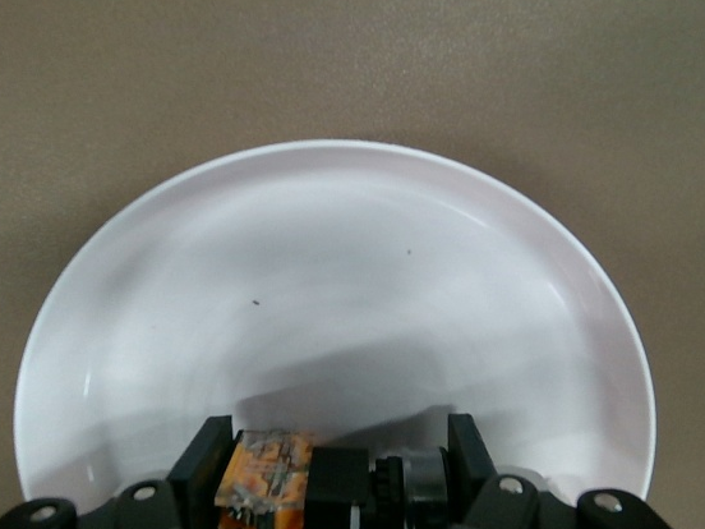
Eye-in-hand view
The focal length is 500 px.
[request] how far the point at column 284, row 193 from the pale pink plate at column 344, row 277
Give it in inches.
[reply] 1.2 inches
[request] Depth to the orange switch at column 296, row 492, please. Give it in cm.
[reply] 13.2 centimeters
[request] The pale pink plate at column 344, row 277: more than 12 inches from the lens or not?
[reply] No
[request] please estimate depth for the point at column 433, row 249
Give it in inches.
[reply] 5.7 inches
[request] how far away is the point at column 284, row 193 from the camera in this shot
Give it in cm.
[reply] 13.8 centimeters
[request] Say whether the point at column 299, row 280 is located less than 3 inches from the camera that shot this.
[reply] No
